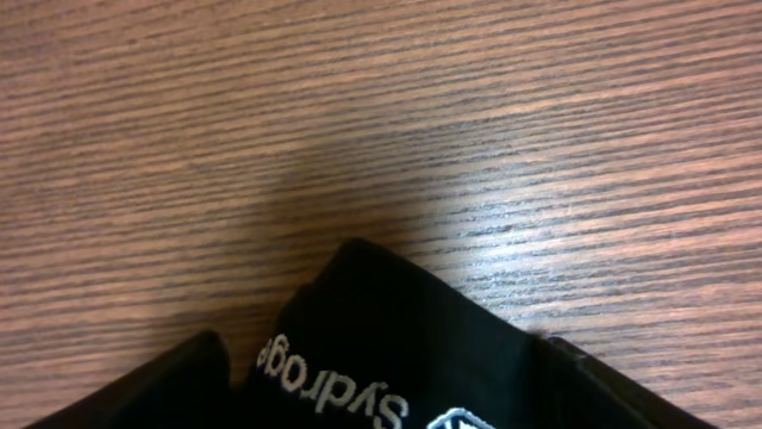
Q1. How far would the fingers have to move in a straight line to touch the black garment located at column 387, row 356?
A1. 0.016 meters

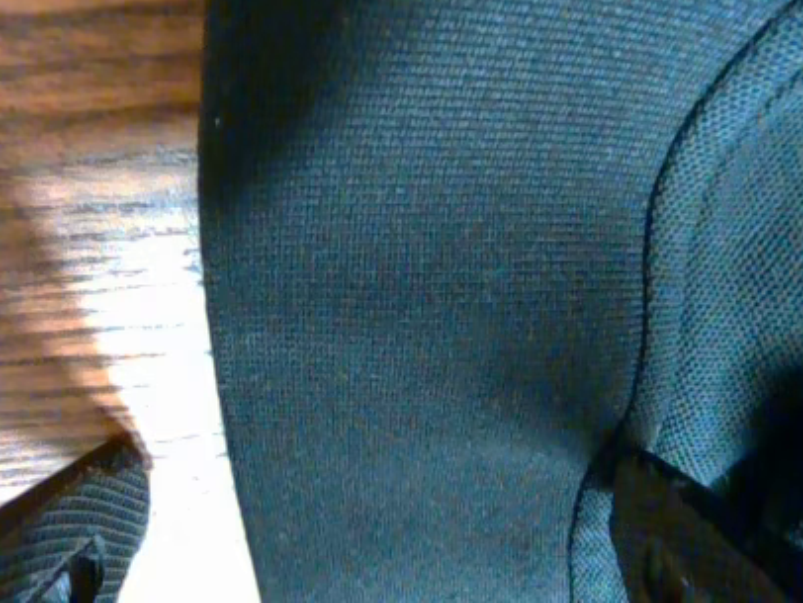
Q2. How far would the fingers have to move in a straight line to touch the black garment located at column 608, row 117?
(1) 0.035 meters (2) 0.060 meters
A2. (2) 0.060 meters

